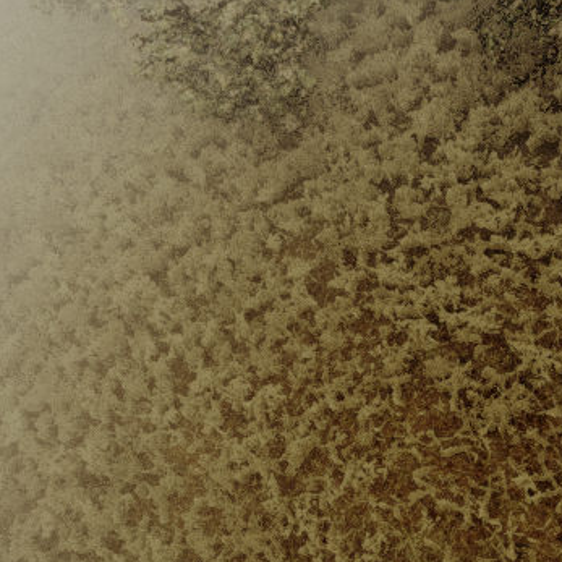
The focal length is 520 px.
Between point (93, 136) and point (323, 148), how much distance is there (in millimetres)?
6858

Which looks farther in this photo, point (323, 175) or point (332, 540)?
point (323, 175)

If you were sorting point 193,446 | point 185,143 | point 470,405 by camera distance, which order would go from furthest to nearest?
point 185,143 > point 193,446 > point 470,405

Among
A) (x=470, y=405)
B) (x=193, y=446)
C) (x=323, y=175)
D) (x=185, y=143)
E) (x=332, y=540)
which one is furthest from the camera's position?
(x=185, y=143)

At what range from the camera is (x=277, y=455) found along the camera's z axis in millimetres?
8191

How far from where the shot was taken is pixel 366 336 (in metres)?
8.55

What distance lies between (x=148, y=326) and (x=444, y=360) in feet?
18.4

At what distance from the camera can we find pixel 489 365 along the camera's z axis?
778cm

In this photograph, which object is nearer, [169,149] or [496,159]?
[496,159]

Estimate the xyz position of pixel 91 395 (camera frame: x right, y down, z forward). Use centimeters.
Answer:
(-373, 227, 962)

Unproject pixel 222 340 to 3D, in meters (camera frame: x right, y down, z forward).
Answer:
(-1.12, 1.13, 9.49)

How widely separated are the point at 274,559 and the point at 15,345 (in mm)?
7357

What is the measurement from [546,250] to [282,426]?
4654mm

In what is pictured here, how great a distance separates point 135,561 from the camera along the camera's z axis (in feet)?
26.9

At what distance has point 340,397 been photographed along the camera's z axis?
27.2ft

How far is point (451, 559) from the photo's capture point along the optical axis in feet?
22.5

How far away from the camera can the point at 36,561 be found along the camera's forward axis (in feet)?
28.9

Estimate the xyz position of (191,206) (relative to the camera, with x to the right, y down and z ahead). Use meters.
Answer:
(-1.94, -1.55, 10.89)

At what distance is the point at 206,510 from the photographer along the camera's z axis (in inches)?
322

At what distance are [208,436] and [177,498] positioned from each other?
1155 mm

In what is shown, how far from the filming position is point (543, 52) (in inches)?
344

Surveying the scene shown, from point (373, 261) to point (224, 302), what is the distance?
8.65 ft

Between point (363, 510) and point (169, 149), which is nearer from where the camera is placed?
point (363, 510)
